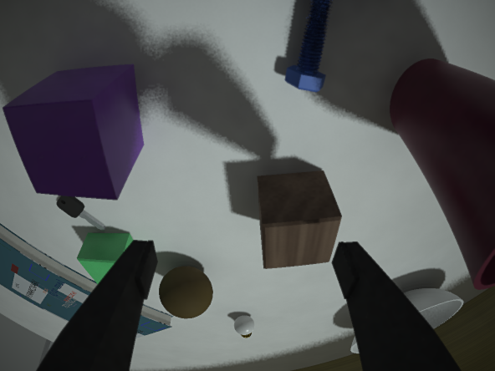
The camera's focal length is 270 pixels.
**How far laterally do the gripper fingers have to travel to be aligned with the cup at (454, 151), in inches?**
Right 2.8in.

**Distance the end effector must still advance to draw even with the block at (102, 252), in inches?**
1.8in.

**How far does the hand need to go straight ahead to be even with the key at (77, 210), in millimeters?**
59mm.

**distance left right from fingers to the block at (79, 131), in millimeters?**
Left 61mm.

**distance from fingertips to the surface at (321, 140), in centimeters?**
7.3cm.

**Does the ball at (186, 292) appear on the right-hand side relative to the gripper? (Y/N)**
N.

